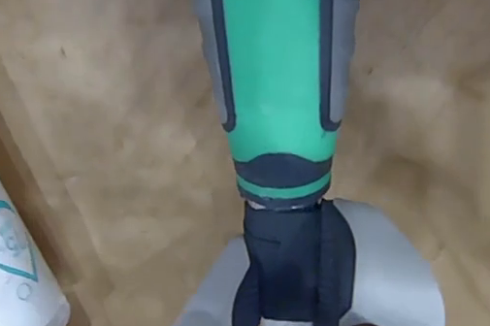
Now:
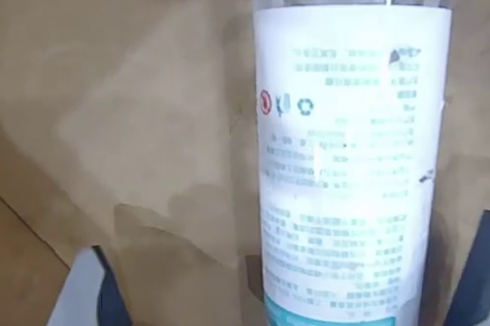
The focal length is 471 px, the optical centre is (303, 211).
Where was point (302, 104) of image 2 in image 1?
moved
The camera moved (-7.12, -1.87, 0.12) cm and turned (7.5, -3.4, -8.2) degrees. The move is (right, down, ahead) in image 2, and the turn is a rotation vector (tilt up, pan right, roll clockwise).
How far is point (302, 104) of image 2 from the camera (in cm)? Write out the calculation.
Match in image 1: it moved, so can't triangulate
Estimated depth ≈ 9.1 cm
